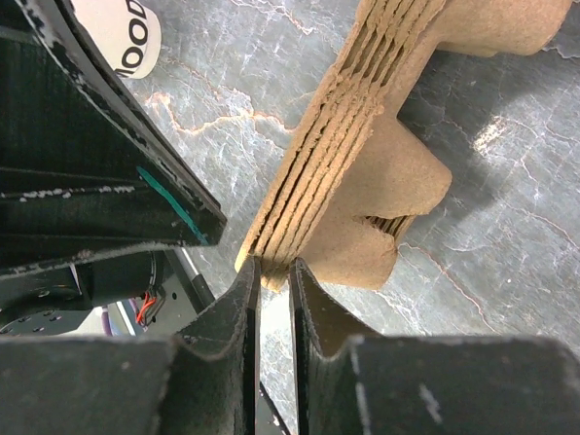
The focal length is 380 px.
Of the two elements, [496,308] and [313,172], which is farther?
[496,308]

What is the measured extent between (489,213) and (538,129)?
0.139 feet

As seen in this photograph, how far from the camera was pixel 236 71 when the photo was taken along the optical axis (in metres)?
0.271

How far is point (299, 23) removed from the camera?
237 millimetres

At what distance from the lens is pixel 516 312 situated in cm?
17.9

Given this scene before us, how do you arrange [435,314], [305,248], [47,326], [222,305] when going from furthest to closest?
[47,326] → [435,314] → [305,248] → [222,305]

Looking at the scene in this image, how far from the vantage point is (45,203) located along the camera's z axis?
102mm

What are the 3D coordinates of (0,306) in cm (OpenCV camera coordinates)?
(-16.9, 5.2, 21.7)

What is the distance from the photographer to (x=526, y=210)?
0.570 feet

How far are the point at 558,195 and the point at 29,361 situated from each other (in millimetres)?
195

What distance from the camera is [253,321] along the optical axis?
0.085 meters

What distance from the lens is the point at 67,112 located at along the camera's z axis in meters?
0.092

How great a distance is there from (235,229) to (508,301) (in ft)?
0.585

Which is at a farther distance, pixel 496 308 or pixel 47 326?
pixel 47 326

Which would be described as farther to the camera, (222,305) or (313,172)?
(313,172)

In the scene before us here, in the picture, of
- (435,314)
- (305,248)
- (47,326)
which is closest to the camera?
(305,248)

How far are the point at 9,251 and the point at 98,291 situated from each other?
0.636ft

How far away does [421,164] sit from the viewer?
148mm

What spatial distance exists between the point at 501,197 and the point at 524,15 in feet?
0.258

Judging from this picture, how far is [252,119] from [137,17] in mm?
136

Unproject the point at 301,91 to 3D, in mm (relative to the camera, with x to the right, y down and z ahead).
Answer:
(7, -80, 240)

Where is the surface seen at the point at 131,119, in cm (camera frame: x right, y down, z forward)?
(-4.5, -2.8, 10.7)

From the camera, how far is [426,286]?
0.203m
